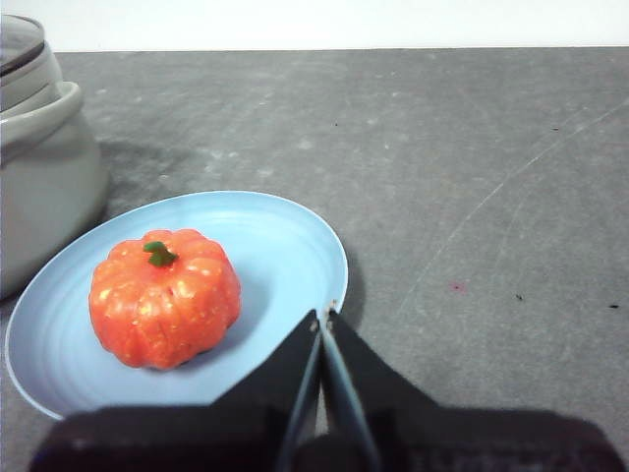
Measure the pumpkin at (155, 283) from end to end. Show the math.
True span ≈ 7.4 cm
Edges: (134, 240), (192, 357)
Apparent span = √((192 - 134)² + (357 - 240)²) = 131 px
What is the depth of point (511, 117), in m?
0.467
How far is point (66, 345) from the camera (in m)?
0.265
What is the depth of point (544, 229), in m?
0.322
